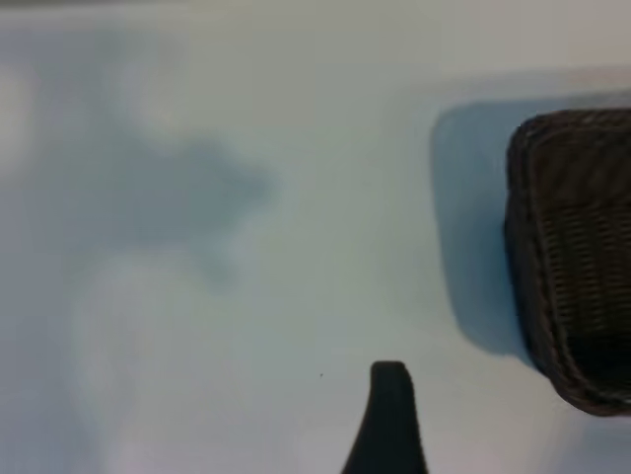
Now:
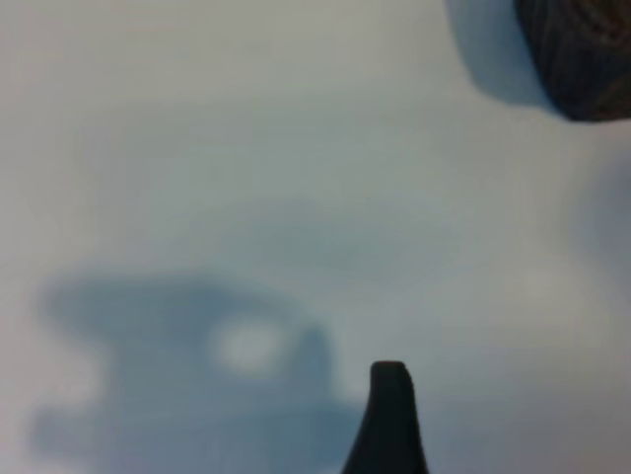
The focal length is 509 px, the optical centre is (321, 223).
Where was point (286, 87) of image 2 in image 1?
[282, 308]
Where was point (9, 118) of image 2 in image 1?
[15, 348]
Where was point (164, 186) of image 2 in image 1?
[169, 422]
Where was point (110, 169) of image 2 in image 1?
[118, 405]
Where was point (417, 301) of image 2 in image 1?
out of view
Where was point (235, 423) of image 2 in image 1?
out of view
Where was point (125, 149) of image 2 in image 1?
[131, 382]
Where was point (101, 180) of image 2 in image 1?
[110, 417]
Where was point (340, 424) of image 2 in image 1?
out of view
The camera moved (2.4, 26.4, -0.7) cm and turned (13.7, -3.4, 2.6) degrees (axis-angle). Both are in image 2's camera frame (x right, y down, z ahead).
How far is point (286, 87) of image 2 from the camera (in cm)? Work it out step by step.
In image 1: (282, 308)
Lens distortion: small
Without the rotation = (282, 308) rotated by (-13.7, 3.4, -2.6) degrees = (318, 442)
Parallax in y = 442 − 87 = 355 px
Pixels from centre = 442 − 223 = 219 px
Depth = (focal length × move down − pixels from centre × move ahead) ÷ parallax = (509 × 26.4 − 219 × (-0.7)) ÷ 355 = (13437.6 − (-153.3)) ÷ 355 = 13590.9 ÷ 355 = 38.3 cm
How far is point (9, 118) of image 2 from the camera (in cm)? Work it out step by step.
In image 1: (15, 348)
Lens distortion: small
Without the rotation = (15, 348) rotated by (-13.7, 3.4, -2.6) degrees = (37, 495)
Parallax in y = 495 − 118 = 377 px
Pixels from centre = 495 − 223 = 272 px
Depth = (focal length × move down − pixels from centre × move ahead) ÷ parallax = (509 × 26.4 − 272 × (-0.7)) ÷ 377 = (13437.6 − (-190.4)) ÷ 377 = 13628 ÷ 377 = 36.1 cm
